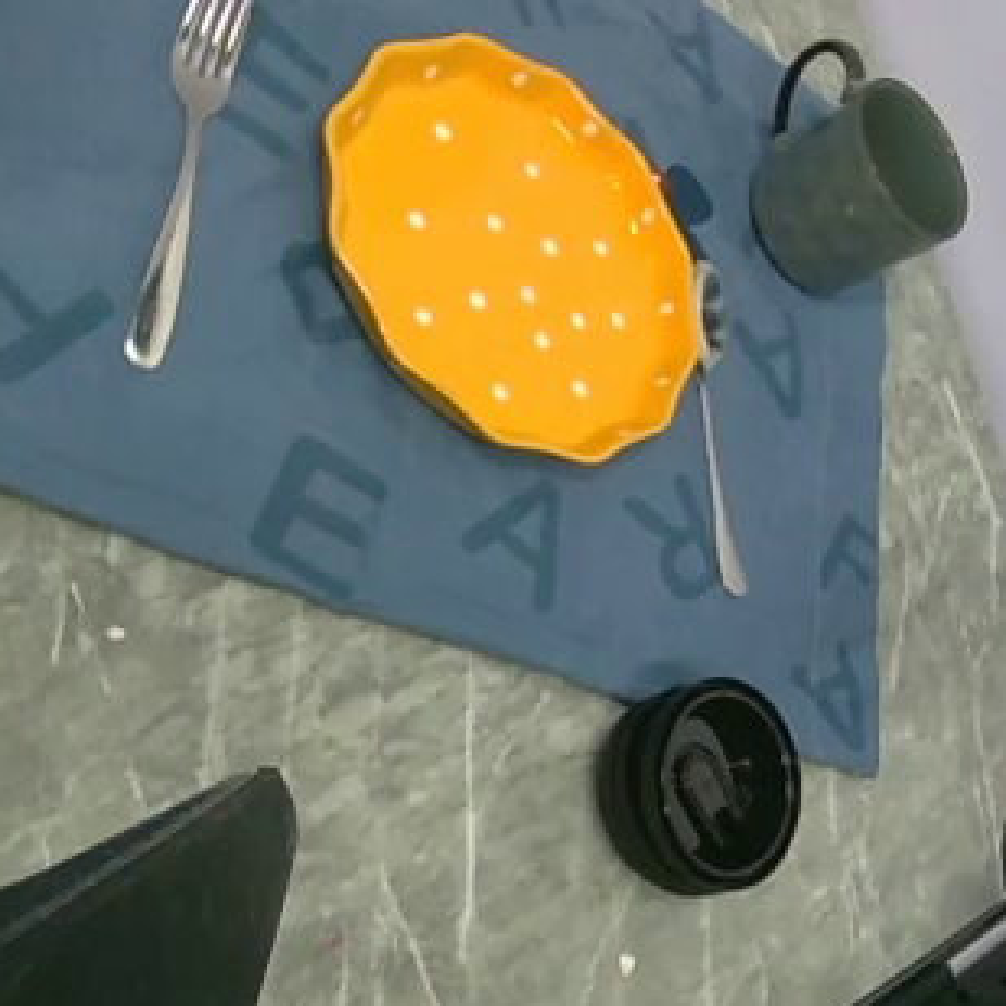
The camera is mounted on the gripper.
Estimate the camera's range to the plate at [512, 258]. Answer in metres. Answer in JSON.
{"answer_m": 0.569}
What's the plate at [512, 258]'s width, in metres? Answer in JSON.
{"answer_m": 0.193}
